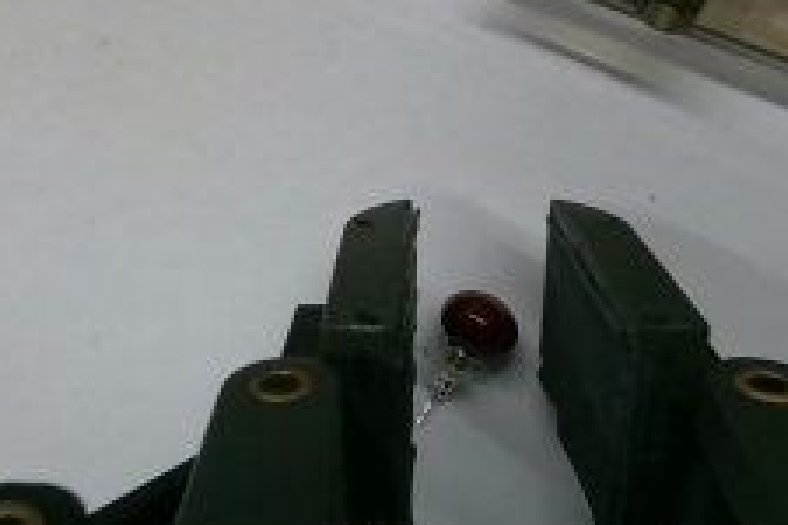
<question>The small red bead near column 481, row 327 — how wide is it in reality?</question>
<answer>Around 0.01m.</answer>
